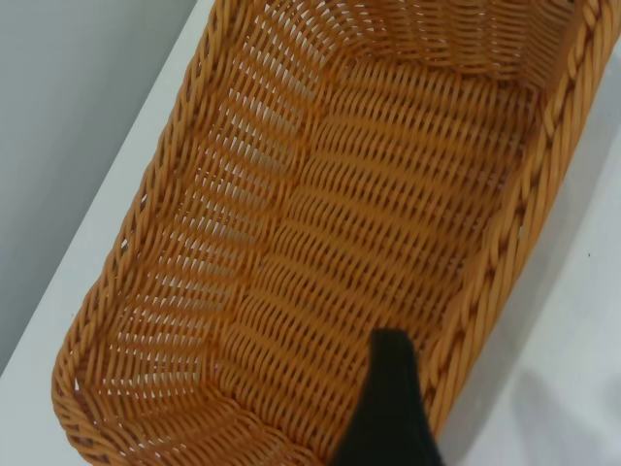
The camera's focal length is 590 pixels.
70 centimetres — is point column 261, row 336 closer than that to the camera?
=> Yes
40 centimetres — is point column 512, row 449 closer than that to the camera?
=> Yes
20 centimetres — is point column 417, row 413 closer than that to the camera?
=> Yes
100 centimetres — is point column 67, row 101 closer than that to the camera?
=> Yes
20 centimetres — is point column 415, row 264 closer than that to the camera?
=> No
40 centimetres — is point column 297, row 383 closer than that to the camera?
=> Yes
